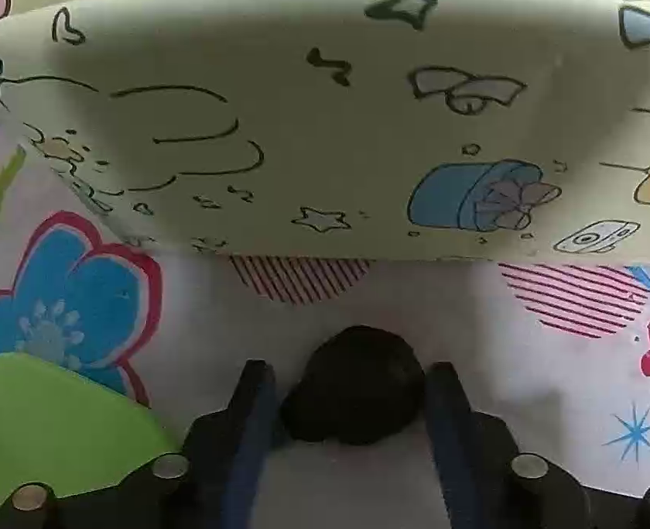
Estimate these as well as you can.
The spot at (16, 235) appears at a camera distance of 15 centimetres.
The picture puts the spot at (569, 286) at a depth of 13 centimetres.
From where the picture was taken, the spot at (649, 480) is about 11 centimetres away.
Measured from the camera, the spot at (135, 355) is 13 centimetres away.
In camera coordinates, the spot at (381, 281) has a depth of 14 centimetres.
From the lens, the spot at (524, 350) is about 13 centimetres away.
